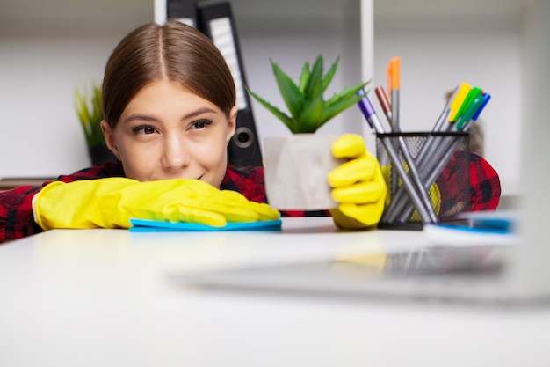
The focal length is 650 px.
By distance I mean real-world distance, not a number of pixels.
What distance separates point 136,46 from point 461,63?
1.41m

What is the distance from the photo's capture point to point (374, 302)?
22 cm

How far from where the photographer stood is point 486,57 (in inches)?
90.0

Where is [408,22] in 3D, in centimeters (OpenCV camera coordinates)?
(47, -56, 226)

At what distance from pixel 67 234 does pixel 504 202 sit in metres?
1.70

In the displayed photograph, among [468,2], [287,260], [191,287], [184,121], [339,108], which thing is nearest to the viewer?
[191,287]

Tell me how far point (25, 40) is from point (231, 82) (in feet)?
4.32

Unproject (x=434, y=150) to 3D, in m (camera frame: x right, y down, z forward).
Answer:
(0.16, -0.03, 0.65)

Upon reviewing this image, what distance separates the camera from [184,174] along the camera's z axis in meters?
1.17

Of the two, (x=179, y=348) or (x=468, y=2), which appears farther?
(x=468, y=2)

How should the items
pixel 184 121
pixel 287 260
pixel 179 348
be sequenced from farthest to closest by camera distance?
pixel 184 121
pixel 287 260
pixel 179 348

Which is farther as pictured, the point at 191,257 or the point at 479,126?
the point at 479,126

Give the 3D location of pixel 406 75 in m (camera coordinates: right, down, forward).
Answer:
(0.46, -0.38, 2.27)

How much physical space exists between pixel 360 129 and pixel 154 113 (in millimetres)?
893

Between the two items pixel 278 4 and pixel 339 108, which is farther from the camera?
pixel 278 4

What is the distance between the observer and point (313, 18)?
7.28 ft

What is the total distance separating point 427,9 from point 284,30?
0.50 metres

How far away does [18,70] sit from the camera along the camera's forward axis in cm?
231

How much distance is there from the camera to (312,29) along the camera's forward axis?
223 centimetres

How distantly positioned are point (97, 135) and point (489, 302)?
2.01 m

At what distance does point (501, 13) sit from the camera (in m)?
2.27

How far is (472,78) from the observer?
2.28m

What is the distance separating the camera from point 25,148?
7.52ft
